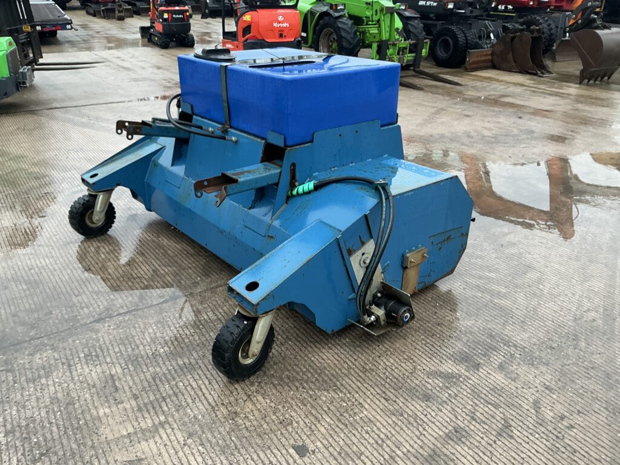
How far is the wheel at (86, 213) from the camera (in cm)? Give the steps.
Edge pixels: (68, 216), (115, 216)
Real span ≈ 33.0 cm
Span in the image = 115 - 68 = 47 px
Focal length ≈ 500 px
Depth = focal length * real span / span in the image = 500 * 33.0 / 47 = 351.1 cm
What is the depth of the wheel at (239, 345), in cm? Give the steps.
Edge pixels: (254, 317), (229, 379)
Real span ≈ 29.4 cm
Span in the image = sqrt((254 - 229)^2 + (379 - 317)^2) = 67 px
Depth = focal length * real span / span in the image = 500 * 29.4 / 67 = 219.4 cm
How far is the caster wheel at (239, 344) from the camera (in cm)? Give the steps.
Edge pixels: (255, 317), (229, 379)
Real span ≈ 29.4 cm
Span in the image = sqrt((255 - 229)^2 + (379 - 317)^2) = 67 px
Depth = focal length * real span / span in the image = 500 * 29.4 / 67 = 219.4 cm
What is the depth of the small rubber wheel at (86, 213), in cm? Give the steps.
Edge pixels: (68, 216), (115, 216)
Real span ≈ 33.0 cm
Span in the image = 115 - 68 = 47 px
Depth = focal length * real span / span in the image = 500 * 33.0 / 47 = 351.1 cm
